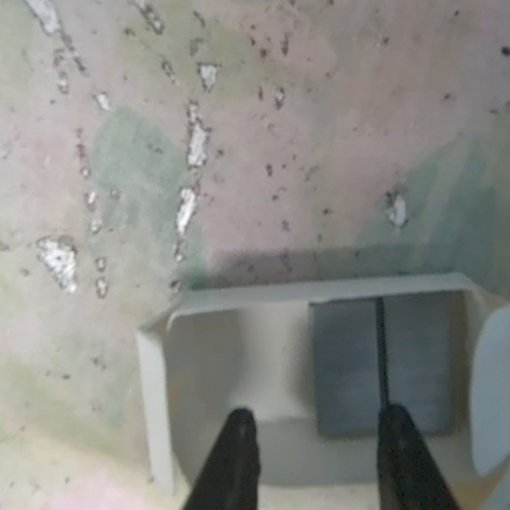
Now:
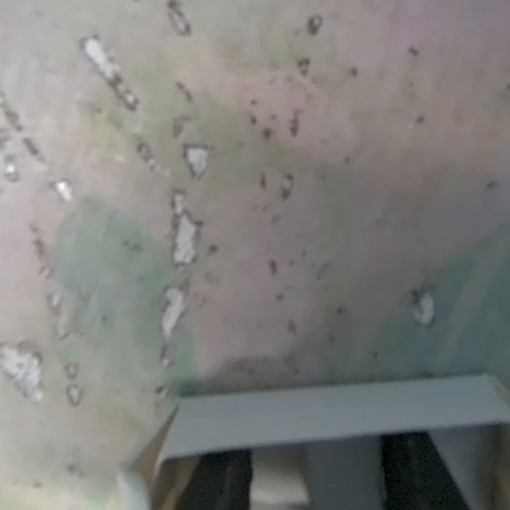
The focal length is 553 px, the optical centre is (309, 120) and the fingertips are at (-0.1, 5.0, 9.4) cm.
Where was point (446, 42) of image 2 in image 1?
out of view
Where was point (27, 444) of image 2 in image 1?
[59, 335]
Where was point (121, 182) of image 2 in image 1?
[147, 94]
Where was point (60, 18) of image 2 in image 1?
out of view
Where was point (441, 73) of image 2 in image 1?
[400, 2]
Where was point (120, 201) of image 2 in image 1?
[146, 111]
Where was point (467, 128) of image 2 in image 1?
[424, 48]
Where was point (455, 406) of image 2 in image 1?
[424, 287]
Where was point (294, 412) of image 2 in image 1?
[286, 294]
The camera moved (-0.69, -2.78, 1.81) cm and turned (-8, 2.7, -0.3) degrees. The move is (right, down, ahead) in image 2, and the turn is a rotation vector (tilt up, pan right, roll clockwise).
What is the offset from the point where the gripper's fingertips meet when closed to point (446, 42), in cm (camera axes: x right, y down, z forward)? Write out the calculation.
Same point in image 1: out of view, so can't triangulate
Estimated depth ≈ 7.9 cm
Right of the camera = (x - centre x) · depth / focal length = (446 - 309) · 7.9 / 553 = 2.0 cm
Down from the camera = (y - centre y) · depth / focal length = (42 - 120) · 7.9 / 553 = -1.1 cm
From the fingertips = (right, down, depth) - fingertips = (2.0, -1.1, 7.9) - (-0.1, 5.0, 9.4) = (2.1, -6.1, -1.5) cm
Between the fingers? no
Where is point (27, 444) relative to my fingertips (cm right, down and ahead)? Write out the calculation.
Same point in image 1: (59, 335)
Lens distortion: small
Without the rotation = (59, 335) rotated by (8, -2.7, 0.3) degrees = (38, 253)
Shift in y = 253 - 444 = -191 px
Pixels from centre = 253 - 120 = 133 px
Depth = (focal length · move down - pixels from centre · move ahead) / shift = (553 · (-2.78) - 133 · 1.81) / (-191) = (-1537.34 - 240.73) / (-191) = -1778.07 / (-191) = 9.3 cm
Right of the camera ≈ -4.8 cm
Down from the camera ≈ 5.1 cm
From the fingertips = (right, down, depth) - fingertips = (-4.8, 5.1, 9.3) - (-0.1, 5.0, 9.4) = (-4.7, 0.1, -0.1) cm
Between the fingers? maybe
